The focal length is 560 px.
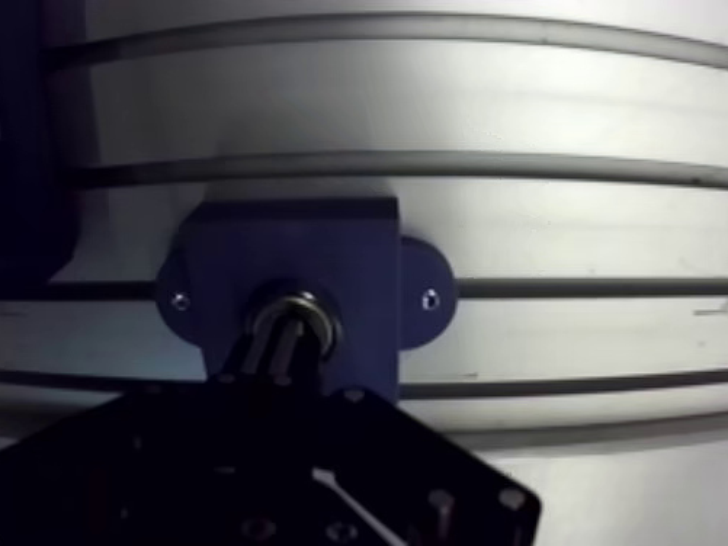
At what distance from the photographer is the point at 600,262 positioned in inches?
8.25

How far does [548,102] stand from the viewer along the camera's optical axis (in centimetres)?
18.5

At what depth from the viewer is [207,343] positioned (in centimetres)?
20.1

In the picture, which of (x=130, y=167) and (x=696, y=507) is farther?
(x=696, y=507)

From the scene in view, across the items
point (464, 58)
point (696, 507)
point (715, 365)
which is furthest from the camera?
point (696, 507)

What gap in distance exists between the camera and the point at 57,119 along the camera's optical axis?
0.192 metres

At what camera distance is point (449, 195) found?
0.201 metres

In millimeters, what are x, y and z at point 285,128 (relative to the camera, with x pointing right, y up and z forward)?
(-28, 51, 193)

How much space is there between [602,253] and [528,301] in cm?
3.6

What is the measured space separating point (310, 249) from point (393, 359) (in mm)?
51

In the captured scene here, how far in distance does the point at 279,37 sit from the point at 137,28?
0.176ft

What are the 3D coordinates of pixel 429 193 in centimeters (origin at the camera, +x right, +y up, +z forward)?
(2.4, 2.9, 20.1)

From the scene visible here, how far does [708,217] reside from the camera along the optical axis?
7.82 inches

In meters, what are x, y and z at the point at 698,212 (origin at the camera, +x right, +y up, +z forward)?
(0.137, 0.026, 0.198)

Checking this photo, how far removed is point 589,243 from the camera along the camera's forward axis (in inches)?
8.14

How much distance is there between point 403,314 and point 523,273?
50mm

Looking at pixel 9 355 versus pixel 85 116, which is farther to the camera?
pixel 9 355

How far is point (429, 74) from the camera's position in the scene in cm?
18.3

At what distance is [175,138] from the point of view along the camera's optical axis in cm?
19.5

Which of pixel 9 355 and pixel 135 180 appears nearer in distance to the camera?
pixel 135 180

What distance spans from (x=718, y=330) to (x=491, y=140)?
0.471 ft

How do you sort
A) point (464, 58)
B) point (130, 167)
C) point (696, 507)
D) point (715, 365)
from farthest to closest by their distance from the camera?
point (696, 507), point (715, 365), point (130, 167), point (464, 58)
